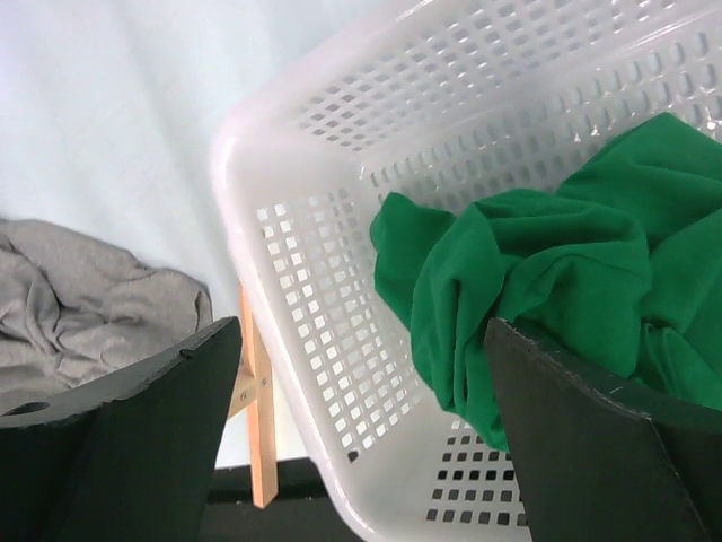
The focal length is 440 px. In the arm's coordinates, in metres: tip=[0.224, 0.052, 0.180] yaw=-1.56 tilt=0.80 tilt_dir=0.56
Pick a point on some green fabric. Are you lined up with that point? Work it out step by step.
Green fabric: pixel (607, 260)
Spot straight below the gripper: (422, 286)
Offset right in the image ≈ 0.071 m
Offset up in the image ≈ 0.019 m
Image right, in the arm's axes = (cos(yaw), sin(yaw)) = (cos(-1.56), sin(-1.56)) = (0.011, -1.000)
Image up, in the arm's axes = (-sin(yaw), cos(yaw)) = (1.000, 0.011)
Move = offset right × image right + offset up × image up = 0.071 × (0.011, -1.000) + 0.019 × (1.000, 0.011) = (0.020, -0.071) m
Target = tip + move = (0.224, 0.052) + (0.020, -0.071) = (0.244, -0.019) m
Distance to move = √(0.020² + (-0.071)²) = 0.074 m
Lined up (within 0.02 m)? 0.074 ≥ 0.02, so no
